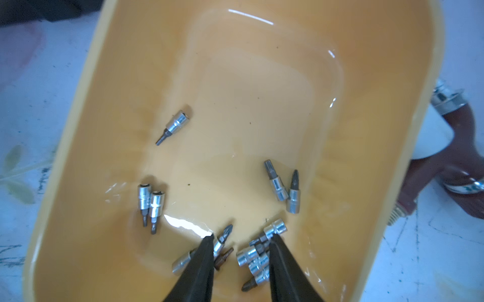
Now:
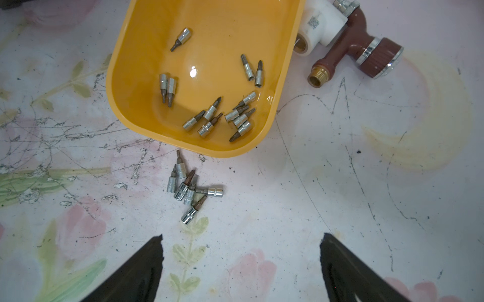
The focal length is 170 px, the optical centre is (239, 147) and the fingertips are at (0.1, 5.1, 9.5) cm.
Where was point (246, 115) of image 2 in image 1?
[268, 257]
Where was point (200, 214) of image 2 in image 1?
out of view
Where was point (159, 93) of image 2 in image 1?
[137, 211]
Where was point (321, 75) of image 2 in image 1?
[393, 213]
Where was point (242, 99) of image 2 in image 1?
[264, 228]
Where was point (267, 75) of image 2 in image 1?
[305, 198]
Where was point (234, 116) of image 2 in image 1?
[250, 258]
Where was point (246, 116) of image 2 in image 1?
[268, 258]
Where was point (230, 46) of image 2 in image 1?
[250, 139]
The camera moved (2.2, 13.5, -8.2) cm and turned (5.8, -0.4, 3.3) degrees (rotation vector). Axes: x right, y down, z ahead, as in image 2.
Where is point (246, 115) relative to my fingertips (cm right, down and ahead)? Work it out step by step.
Match in image 1: (268, 257)
Lens distortion: small
With the camera's turn undone = (268, 257) rotated by (-5.8, 0.4, -3.3) degrees = (279, 281)
Disparity in y = 281 - 115 = 166 px
Pixels from centre = 281 - 147 = 134 px
Depth = (focal length · move down - pixels from centre · move ahead) / disparity = (170 · 13.5 - 134 · (-8.2)) / 166 = (2295 - (-1098.8)) / 166 = 3393.8 / 166 = 20.4 cm
Right of the camera ≈ 0.9 cm
Down from the camera ≈ -3.6 cm
From the fingertips = (right, down, depth) - fingertips = (0.9, -3.6, 20.4) - (0.1, 5.1, 9.5) = (0.8, -8.7, 10.9) cm
Between the fingers? no
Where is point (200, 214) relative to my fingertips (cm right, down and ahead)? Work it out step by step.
Match in image 1: out of view, so can't triangulate
Estimated depth ≈ 21.5 cm
Right of the camera ≈ -4.9 cm
Down from the camera ≈ 8.0 cm
From the fingertips = (right, down, depth) - fingertips = (-4.9, 8.0, 21.5) - (0.1, 5.1, 9.5) = (-5.0, 2.9, 12.0) cm
Between the fingers? no
